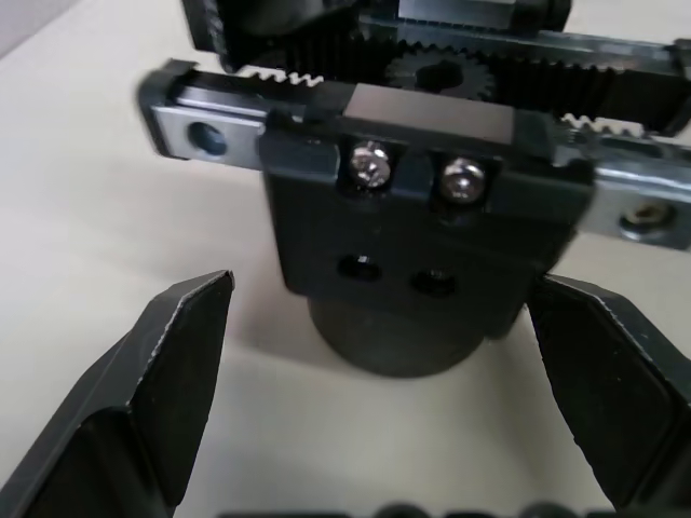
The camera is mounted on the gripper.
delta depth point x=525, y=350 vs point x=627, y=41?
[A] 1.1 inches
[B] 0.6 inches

[A]

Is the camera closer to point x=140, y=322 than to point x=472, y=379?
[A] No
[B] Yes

[B]

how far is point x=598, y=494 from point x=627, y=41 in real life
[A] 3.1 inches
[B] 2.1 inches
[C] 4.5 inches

[A]

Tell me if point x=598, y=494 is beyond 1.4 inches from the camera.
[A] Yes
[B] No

[A]

